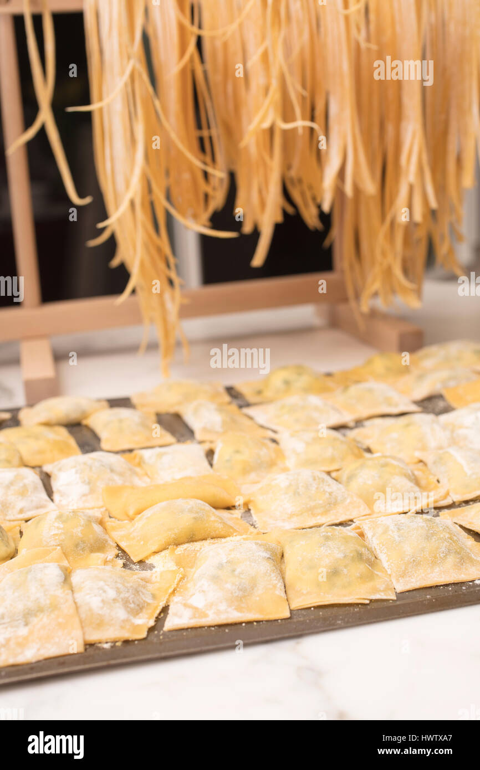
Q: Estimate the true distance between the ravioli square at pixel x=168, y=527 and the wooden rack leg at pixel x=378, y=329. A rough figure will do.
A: 40 cm
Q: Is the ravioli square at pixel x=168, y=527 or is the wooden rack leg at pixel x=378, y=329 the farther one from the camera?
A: the wooden rack leg
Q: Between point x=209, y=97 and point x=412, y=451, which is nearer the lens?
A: point x=412, y=451
